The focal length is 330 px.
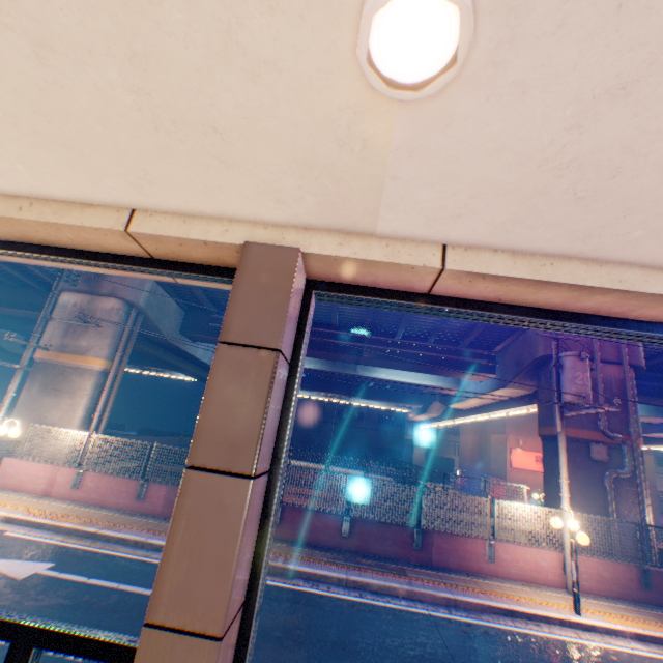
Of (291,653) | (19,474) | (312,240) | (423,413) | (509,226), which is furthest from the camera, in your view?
(423,413)

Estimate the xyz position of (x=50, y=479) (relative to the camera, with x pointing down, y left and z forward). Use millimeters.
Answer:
(5097, 9711, 11445)

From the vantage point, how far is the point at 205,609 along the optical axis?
1277 millimetres

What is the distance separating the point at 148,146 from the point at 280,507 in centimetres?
1159

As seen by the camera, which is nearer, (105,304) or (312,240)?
(312,240)

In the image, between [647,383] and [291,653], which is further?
[647,383]

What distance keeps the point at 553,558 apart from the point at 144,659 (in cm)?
1328

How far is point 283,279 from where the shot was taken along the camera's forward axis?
1704 mm

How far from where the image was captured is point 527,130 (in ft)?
3.65

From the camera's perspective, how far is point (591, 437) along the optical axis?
1277 cm

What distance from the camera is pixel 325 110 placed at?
1.15 m

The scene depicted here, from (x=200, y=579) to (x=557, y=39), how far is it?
6.93 ft

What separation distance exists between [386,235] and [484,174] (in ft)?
1.89

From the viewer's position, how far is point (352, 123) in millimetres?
1187

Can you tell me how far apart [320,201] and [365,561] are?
438 inches

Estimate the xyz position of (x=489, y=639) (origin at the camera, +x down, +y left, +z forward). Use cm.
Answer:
(652, -334, 701)

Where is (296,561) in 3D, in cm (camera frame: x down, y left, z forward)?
(625, 94, 899)

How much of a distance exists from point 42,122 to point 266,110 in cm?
101

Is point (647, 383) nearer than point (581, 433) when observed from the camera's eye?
No

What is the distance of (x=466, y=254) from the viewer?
1.76 meters

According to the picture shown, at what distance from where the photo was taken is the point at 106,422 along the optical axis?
1447 cm

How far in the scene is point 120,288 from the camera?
15156 millimetres

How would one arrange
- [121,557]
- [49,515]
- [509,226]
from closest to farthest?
[509,226] < [121,557] < [49,515]
